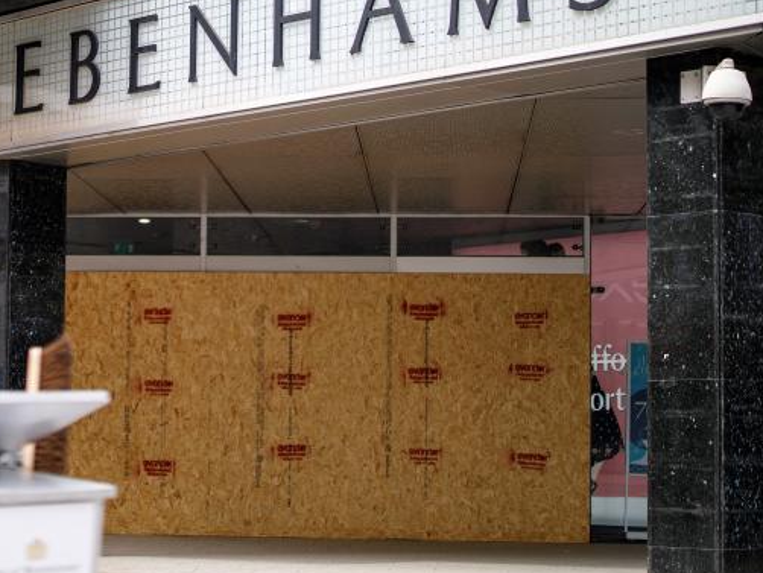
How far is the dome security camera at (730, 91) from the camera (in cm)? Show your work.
Opposite edges: (727, 58), (727, 117)
Physical span: about 34.2 cm
Span in pixels = 117 - 58 = 59 px
Focal length: about 1690 px
Distance = focal length * physical span / span in pixels = 1690 * 34.2 / 59 = 979.6 cm
